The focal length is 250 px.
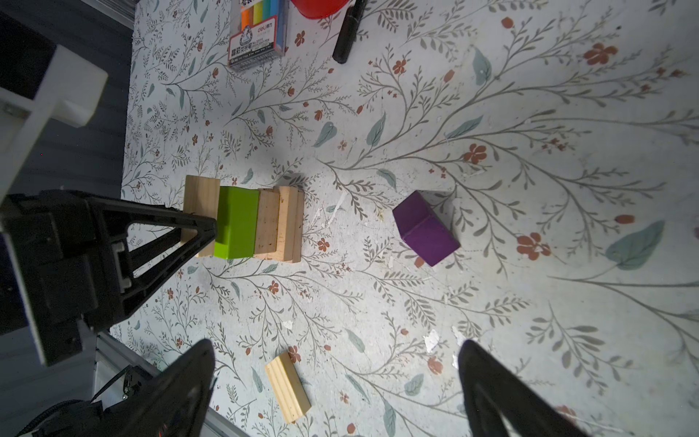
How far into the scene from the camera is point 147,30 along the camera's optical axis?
527 millimetres

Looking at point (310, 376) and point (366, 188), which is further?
point (310, 376)

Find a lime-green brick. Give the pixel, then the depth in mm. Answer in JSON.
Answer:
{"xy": [236, 223], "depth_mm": 218}

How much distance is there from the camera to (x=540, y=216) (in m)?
0.174

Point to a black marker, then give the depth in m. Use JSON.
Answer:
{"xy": [348, 34], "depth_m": 0.250}

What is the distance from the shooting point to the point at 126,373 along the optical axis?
457 mm

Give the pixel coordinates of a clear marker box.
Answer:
[257,34]

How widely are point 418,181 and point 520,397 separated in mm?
170

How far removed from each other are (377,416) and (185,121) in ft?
1.598

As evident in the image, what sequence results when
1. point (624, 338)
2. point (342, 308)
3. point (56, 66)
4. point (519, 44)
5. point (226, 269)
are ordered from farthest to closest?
point (226, 269), point (342, 308), point (519, 44), point (624, 338), point (56, 66)

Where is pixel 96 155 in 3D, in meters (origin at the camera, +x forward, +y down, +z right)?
(0.570, -0.126, -0.561)

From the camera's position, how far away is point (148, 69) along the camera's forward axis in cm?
51.4

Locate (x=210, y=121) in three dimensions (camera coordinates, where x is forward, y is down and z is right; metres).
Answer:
(0.388, -0.136, -0.201)

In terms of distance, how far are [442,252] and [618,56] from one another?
0.535 feet

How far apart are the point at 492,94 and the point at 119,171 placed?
2.566 ft

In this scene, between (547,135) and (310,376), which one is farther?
(310,376)

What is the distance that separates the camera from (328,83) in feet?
0.903

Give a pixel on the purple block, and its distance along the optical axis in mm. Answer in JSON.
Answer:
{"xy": [425, 227], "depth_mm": 188}

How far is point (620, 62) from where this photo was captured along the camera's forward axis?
0.157 meters

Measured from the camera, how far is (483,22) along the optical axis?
19.9cm

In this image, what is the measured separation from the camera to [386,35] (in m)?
0.242
